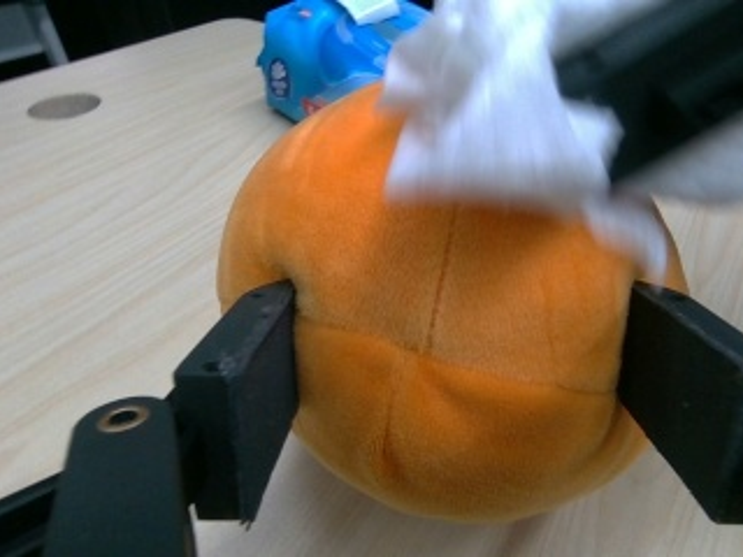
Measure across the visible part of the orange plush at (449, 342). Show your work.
True span ≈ 9.2 cm
Edges: (235, 199), (627, 462)
Span in the image = √((627 − 235)² + (462 − 199)²) = 472 px
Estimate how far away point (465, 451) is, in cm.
9.4
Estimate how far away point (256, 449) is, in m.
0.073
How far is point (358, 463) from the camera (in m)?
0.088
